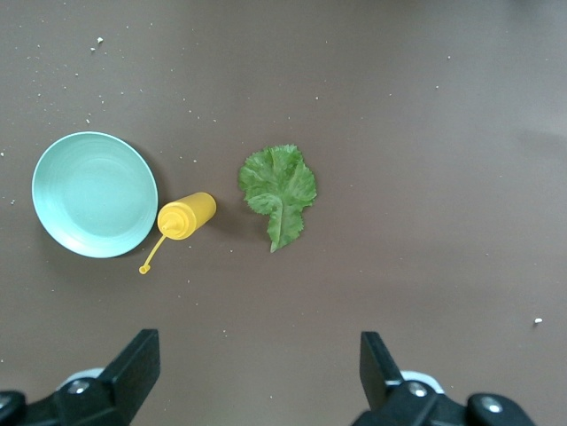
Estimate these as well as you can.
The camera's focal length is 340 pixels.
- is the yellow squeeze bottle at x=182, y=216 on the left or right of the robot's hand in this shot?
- Left.
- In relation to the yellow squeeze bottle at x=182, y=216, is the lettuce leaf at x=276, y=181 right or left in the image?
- Right.
